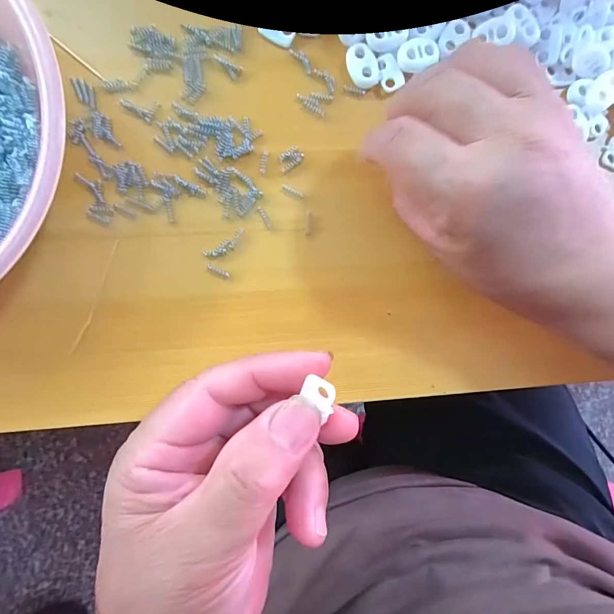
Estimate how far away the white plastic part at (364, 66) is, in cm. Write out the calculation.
Edge pixels: (362, 43), (362, 89)
Physical size ≈ 2.4 cm
Apparent size = 89 − 43 = 46 px
Focal length ≈ 390 px
Depth = focal length × physical size ÷ apparent size = 390 × 2.4 ÷ 46 = 20.3 cm
